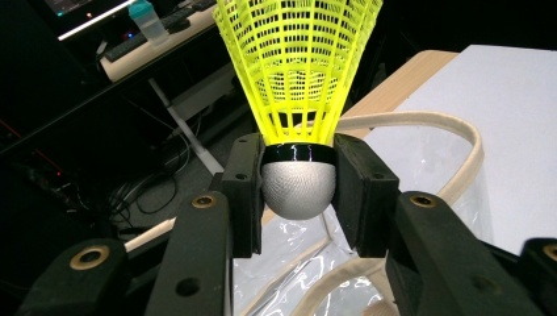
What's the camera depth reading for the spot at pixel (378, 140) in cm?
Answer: 45.6cm.
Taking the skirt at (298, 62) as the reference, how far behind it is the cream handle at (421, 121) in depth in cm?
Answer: 11.3cm.
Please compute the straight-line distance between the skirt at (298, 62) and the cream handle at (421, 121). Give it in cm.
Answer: 14.5cm.
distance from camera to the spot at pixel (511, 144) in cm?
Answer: 37.2cm.
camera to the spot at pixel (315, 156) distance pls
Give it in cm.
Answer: 8.7cm.
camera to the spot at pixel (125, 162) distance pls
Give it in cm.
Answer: 160.9cm.
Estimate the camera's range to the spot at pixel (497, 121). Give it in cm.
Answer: 40.4cm.
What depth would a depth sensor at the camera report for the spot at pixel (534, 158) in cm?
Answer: 34.7cm.
